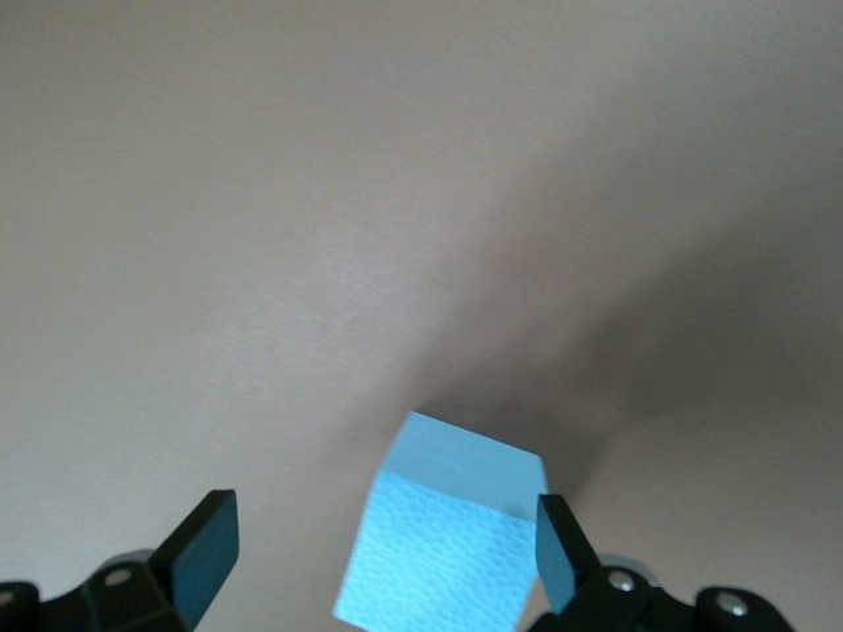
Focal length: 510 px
**Question:** In this picture, how far from the camera is the blue block located at column 448, row 540? Answer in millimeters. No need to be exact.
**Answer:** The camera is separated from the blue block located at column 448, row 540 by 160 millimeters.

**Question:** My fingers vs the blue block located at column 448, row 540: how far apart, left to right? Answer in millimeters. No need to be exact.
**Answer:** Lining my fingers up with the blue block located at column 448, row 540 takes a sideways move of 18 millimeters to the right.

**Question:** Relative to the claw's center line in the wrist camera, how far up or down is the blue block located at column 448, row 540? Answer in millimeters. No need to be exact.
**Answer:** Viewed through the wrist-mounted camera, the blue block located at column 448, row 540 is displaced vertically from the gripper's boresight by 10 millimeters down.

